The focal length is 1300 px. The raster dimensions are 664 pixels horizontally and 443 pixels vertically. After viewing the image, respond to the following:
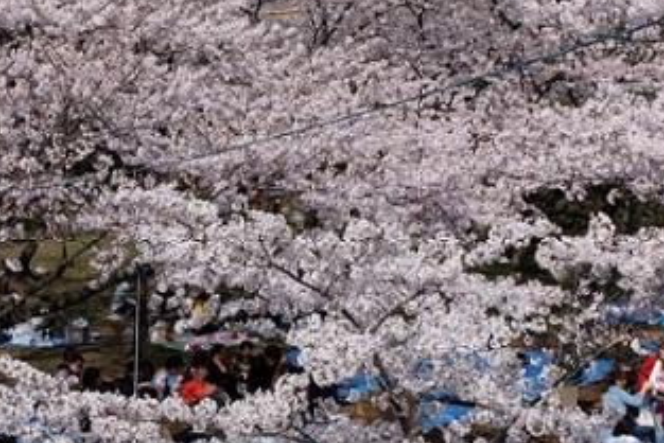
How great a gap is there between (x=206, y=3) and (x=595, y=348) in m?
12.9

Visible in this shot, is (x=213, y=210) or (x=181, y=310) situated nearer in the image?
(x=213, y=210)

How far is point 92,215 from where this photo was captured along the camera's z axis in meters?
14.4

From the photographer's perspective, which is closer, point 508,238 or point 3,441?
point 508,238

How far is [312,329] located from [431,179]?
397 inches

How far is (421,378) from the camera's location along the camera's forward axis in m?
8.48

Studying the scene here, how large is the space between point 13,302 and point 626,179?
9.08 metres

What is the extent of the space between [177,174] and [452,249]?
7425 mm

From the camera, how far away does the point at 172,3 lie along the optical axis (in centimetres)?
1799

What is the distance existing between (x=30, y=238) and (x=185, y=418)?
21.1ft

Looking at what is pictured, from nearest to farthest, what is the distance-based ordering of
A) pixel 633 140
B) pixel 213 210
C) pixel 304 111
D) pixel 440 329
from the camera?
pixel 440 329 → pixel 213 210 → pixel 633 140 → pixel 304 111

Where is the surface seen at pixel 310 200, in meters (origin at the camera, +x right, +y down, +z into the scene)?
(-0.27, -0.27, 16.65)

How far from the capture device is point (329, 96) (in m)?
18.1

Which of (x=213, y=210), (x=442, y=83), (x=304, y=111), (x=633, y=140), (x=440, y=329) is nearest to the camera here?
(x=440, y=329)

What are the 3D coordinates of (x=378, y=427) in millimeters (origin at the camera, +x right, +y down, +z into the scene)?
(308, 1364, 8618)

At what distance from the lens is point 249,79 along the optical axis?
59.8 ft

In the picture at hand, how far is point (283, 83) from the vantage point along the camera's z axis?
18.3 metres

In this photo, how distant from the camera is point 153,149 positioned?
1555 cm

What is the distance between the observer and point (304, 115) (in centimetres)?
1737

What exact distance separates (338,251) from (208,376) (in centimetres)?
777

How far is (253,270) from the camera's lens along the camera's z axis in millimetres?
8981

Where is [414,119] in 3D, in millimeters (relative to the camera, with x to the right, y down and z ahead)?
(1271, -1567, 20127)

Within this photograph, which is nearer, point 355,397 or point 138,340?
point 355,397
